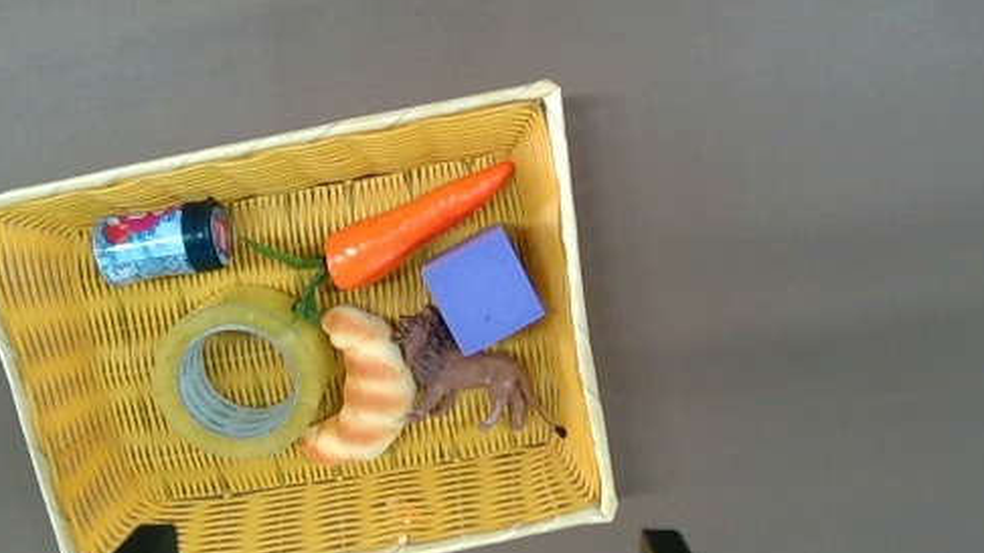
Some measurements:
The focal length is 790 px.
If this photo were cut into a left photo and a right photo, which one, left or right, would the tape mostly fit into?
A) right
B) left
B)
Which side of the tape would you tap to send it toward the middle of the picture, right or left?
A) right
B) left
B)
